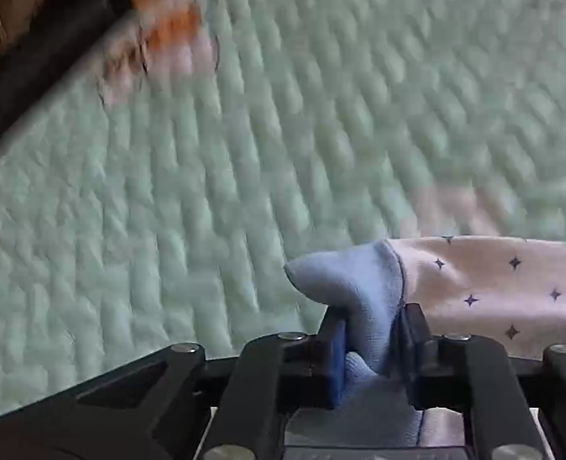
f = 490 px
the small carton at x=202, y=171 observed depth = no small carton in this image
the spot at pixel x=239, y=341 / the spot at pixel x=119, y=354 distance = 5.4 centimetres
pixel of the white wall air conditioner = can't see any white wall air conditioner
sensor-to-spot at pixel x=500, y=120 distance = 21.3 centimetres
